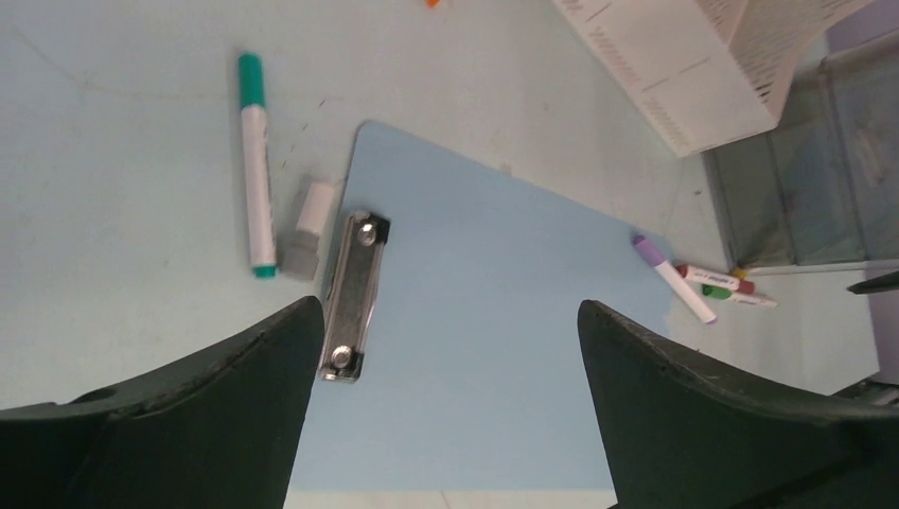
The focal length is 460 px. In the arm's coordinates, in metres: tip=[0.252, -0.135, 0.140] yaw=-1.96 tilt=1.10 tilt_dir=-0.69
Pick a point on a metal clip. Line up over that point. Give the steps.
Metal clip: pixel (354, 288)
Spot straight below the gripper: (337, 315)
Gap right in the image: about 0.010 m
Gap up in the image: about 0.016 m
Image right, in the arm's axes = (cos(yaw), sin(yaw)) = (cos(-1.96), sin(-1.96)) = (-0.379, -0.925)
Image up, in the arm's axes = (-sin(yaw), cos(yaw)) = (0.925, -0.379)
Move = gap right * image right + gap up * image up = 0.010 * (-0.379, -0.925) + 0.016 * (0.925, -0.379) = (0.011, -0.015) m
Goal = tip + move = (0.252, -0.135) + (0.011, -0.015) = (0.263, -0.150) m
Distance to move = sqrt(0.011^2 + (-0.015)^2) = 0.019 m
Lined up already (within 0.02 m)? 0.019 < 0.02, so yes
